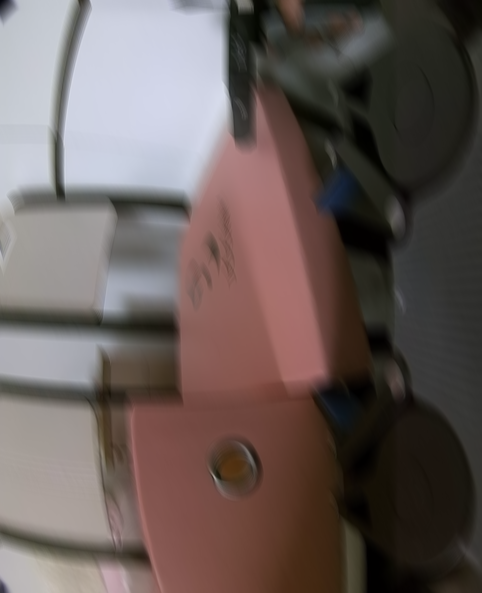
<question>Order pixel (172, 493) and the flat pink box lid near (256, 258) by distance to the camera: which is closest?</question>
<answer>pixel (172, 493)</answer>
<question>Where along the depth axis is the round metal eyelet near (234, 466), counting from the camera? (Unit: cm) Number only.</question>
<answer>12.0</answer>
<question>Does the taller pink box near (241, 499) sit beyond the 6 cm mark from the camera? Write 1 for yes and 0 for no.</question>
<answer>1</answer>
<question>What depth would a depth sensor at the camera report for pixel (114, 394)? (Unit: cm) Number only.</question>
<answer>42.6</answer>
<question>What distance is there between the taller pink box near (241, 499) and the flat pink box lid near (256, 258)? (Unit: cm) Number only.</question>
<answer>15.0</answer>
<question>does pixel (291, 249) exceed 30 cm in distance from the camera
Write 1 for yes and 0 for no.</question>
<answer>0</answer>
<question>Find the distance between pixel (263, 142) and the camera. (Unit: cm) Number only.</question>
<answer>19.6</answer>
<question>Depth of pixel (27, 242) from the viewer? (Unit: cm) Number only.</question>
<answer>46.8</answer>
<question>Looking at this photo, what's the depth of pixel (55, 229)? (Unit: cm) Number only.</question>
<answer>50.7</answer>
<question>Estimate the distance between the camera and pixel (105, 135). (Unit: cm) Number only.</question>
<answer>45.1</answer>
